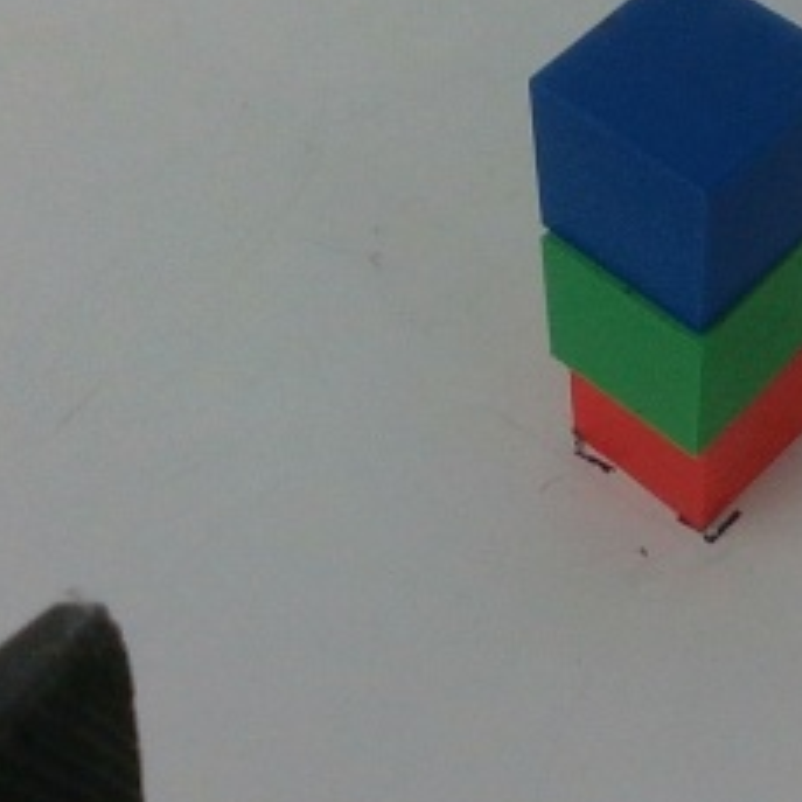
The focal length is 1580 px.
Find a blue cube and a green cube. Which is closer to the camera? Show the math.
Blue cube: pixel (688, 103), depth ≈ 33.4 cm
Green cube: pixel (681, 376), depth ≈ 38.5 cm
Comparison: 33.4 < 38.5
Answer: blue cube
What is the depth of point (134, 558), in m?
0.449
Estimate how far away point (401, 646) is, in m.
0.430
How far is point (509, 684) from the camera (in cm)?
42.2
